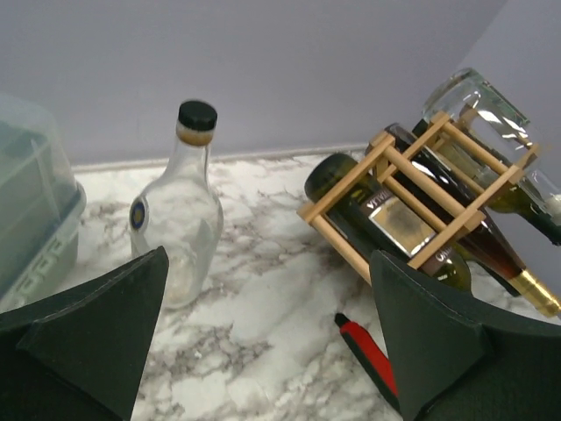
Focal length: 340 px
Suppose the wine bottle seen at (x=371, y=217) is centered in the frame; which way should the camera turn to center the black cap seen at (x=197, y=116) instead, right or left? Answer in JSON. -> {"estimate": "left"}
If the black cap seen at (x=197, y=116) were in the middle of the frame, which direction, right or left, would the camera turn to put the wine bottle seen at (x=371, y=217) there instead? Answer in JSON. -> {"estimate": "right"}
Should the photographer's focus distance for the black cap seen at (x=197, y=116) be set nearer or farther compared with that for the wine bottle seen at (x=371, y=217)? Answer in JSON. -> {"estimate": "nearer"}
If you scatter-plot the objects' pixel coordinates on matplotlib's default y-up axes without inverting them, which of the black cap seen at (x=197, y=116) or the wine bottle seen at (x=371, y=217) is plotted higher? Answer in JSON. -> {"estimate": "the wine bottle"}
